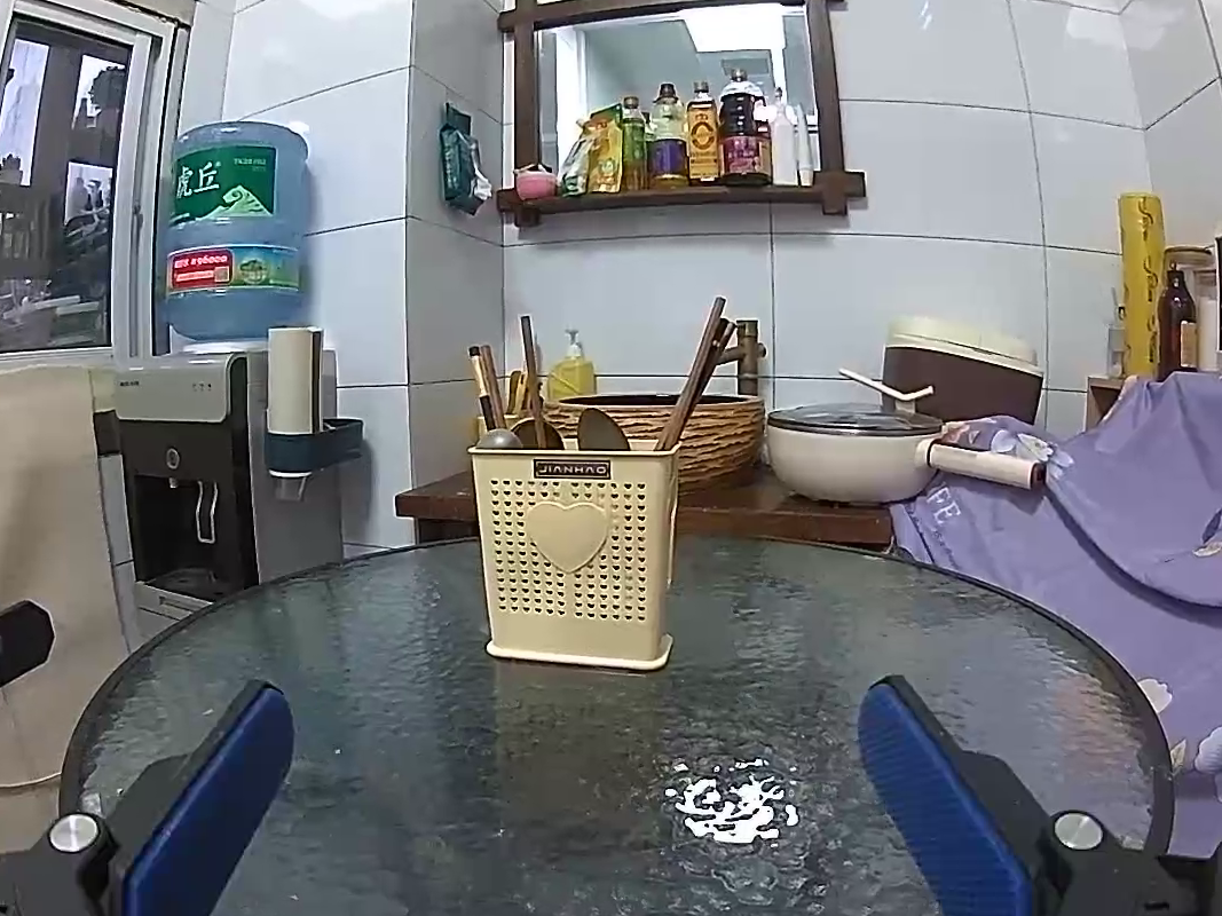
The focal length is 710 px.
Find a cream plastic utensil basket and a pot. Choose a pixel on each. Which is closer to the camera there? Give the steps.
Cream plastic utensil basket: at (576, 530), depth ≈ 48.1 cm
Pot: at (832, 453), depth ≈ 95.8 cm
Comparison: 48.1 < 95.8
Answer: cream plastic utensil basket
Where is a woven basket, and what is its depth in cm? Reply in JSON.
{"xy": [723, 433], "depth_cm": 108.3}
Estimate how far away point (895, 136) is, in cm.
122.9
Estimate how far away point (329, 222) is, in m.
1.215
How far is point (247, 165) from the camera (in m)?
1.018
